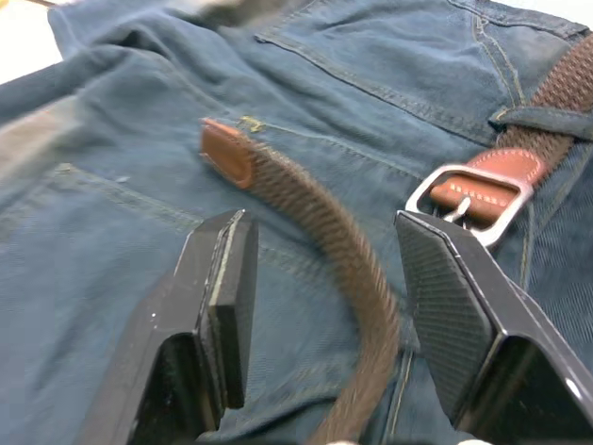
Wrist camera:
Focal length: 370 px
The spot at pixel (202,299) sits 6.0 centimetres from the camera.
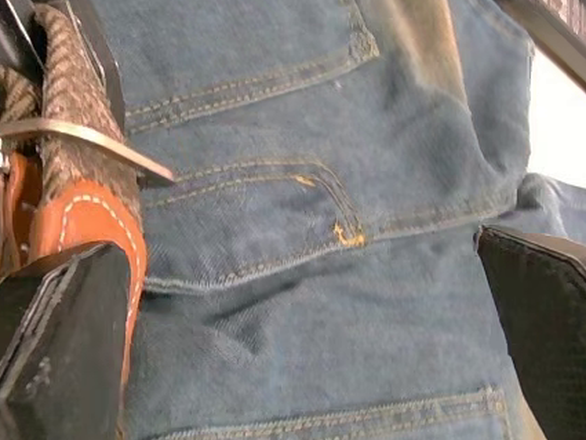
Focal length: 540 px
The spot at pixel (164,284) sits 16.6 centimetres from the camera.
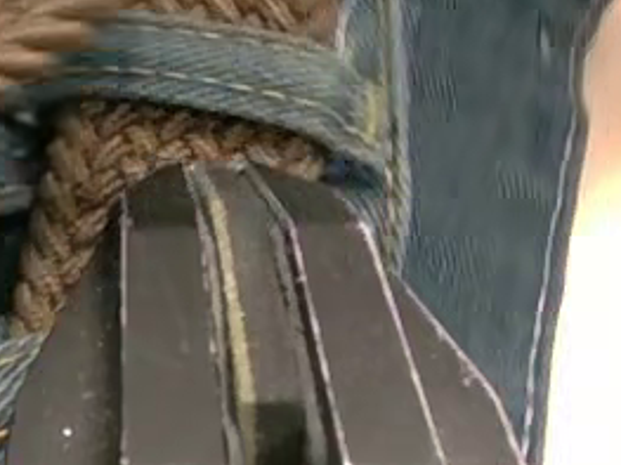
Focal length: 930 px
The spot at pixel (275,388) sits 6.1 centimetres from the camera.
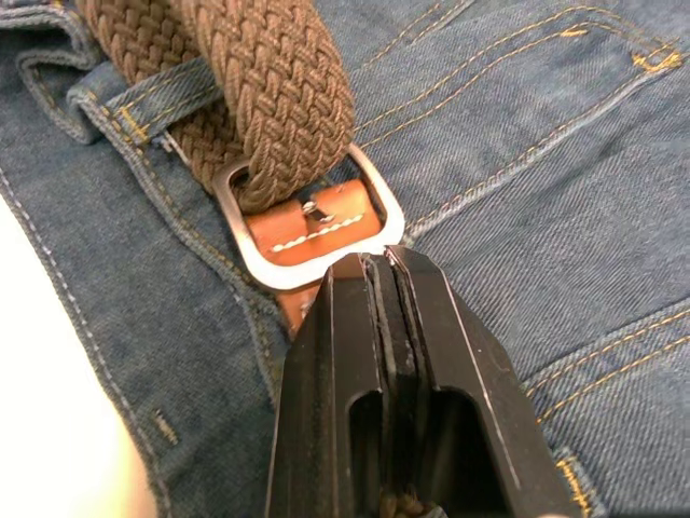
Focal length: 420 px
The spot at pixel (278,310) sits 10.0 centimetres from the camera.
